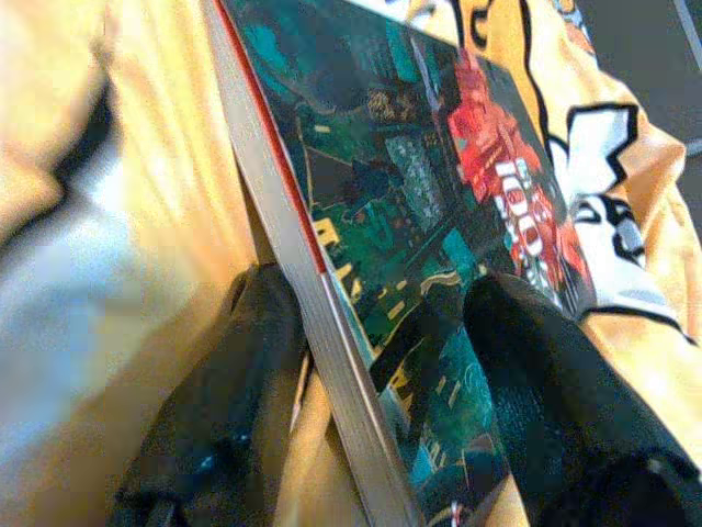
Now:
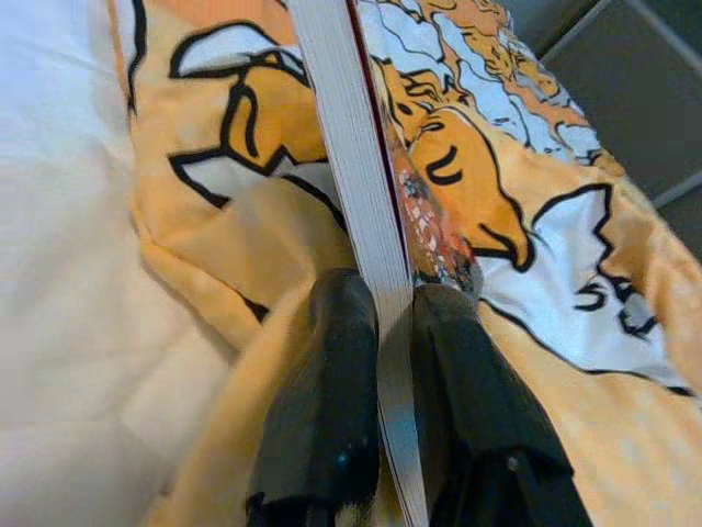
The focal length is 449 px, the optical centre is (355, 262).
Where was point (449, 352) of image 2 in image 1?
on the gripper
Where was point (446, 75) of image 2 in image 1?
out of view
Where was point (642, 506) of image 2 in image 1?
hidden
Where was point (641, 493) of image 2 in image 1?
hidden
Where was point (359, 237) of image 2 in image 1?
moved
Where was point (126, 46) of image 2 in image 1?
out of view
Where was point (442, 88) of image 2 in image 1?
out of view
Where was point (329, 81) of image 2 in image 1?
moved
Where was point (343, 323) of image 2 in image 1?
on the gripper
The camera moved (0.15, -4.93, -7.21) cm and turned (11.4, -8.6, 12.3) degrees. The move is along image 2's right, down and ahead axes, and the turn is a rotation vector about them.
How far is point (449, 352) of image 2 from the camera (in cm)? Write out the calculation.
In image 1: it moves with the camera, so can't triangulate
Depth ≈ 7.2 cm
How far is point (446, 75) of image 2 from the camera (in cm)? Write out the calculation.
In image 1: out of view, so can't triangulate
Depth ≈ 46.4 cm
